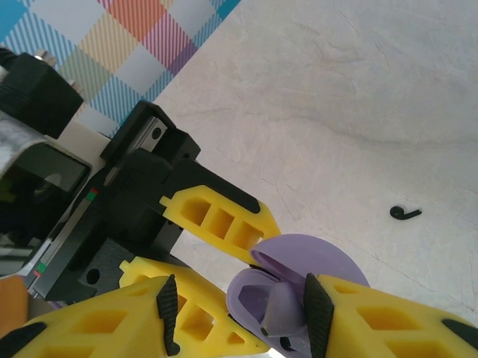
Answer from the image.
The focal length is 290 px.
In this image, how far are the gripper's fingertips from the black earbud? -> The Euclidean distance from the gripper fingertips to the black earbud is 0.322 metres.
